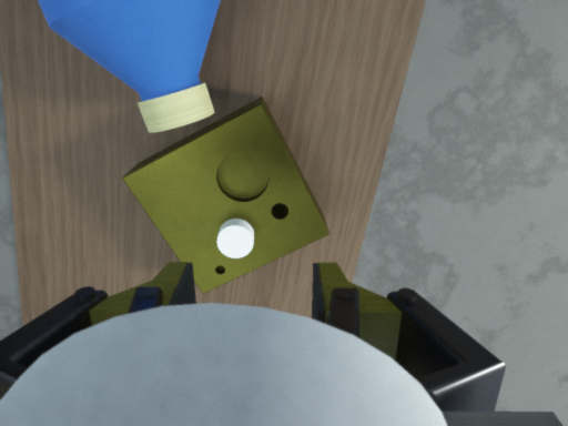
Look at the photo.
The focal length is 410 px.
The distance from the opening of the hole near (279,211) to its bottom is 1.4 cm.
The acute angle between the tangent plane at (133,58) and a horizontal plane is 37°.
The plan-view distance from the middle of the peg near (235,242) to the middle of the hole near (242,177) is 3.1 cm.
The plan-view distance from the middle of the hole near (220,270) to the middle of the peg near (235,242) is 2.3 cm.
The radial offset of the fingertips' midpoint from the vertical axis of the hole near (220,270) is 4.7 cm.
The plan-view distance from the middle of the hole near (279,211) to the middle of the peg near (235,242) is 2.6 cm.
